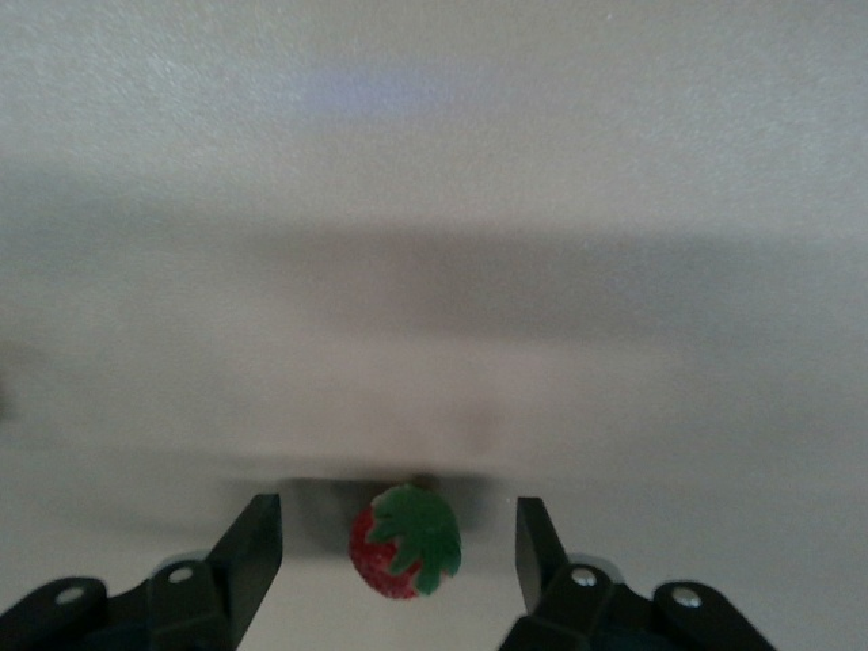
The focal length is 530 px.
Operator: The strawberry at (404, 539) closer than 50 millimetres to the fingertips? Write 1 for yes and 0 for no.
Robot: 1
